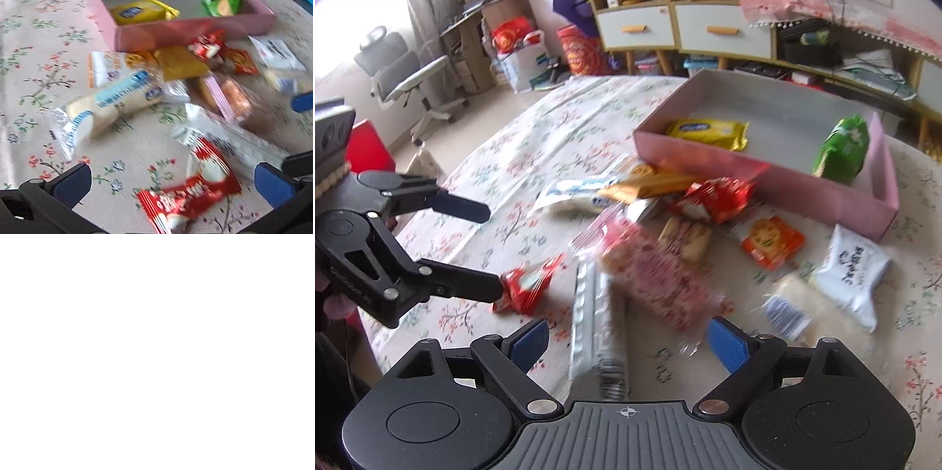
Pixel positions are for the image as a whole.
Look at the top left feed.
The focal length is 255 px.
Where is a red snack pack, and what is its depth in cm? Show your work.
Location: (192, 195)
Endpoints: (147, 216), (224, 160)
Apparent size = sqrt((224 - 147)**2 + (216 - 160)**2) = 95 px
Physical size ~ 7.2 cm
Depth = focal length * physical size / apparent size = 255 * 7.2 / 95 = 19.3 cm
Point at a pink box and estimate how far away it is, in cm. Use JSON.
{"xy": [192, 30], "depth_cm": 29.6}
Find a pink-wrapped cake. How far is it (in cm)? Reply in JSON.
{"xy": [224, 92], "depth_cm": 22.7}
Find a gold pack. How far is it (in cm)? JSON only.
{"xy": [183, 64], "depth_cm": 22.8}
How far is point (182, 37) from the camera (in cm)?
29.7
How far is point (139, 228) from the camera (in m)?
0.173
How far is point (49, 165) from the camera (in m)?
0.189
